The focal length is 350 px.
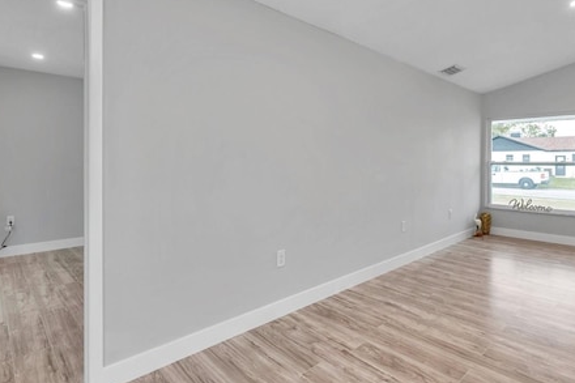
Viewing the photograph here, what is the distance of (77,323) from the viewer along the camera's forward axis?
2710 millimetres

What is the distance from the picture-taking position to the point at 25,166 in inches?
181

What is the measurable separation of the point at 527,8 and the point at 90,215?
13.1 ft

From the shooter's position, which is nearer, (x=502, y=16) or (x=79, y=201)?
(x=502, y=16)

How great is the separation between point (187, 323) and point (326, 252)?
1334 millimetres

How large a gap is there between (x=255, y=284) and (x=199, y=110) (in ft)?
4.28

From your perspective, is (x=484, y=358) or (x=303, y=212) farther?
(x=303, y=212)

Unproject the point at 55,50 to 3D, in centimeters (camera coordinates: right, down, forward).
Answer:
(-250, -154, 373)

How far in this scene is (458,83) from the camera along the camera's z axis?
195 inches

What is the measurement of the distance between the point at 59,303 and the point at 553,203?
6.42m

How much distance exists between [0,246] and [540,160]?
7624 mm

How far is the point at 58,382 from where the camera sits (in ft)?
6.62

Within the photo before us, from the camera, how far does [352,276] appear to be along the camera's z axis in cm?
343

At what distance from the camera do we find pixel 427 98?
4.41 m

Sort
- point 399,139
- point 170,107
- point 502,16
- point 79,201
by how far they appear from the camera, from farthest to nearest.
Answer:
point 79,201
point 399,139
point 502,16
point 170,107

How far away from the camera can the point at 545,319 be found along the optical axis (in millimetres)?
2721

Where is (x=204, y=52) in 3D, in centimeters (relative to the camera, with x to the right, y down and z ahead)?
(-53, -90, 221)

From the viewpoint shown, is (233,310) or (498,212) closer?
(233,310)

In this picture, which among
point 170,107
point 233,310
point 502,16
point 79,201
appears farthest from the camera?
point 79,201

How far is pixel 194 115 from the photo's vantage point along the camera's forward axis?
7.19 feet

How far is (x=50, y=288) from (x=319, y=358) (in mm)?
2700

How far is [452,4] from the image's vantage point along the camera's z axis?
2.87 m

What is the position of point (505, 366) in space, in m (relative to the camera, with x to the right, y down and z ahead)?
(1.29, 1.02, 2.12)
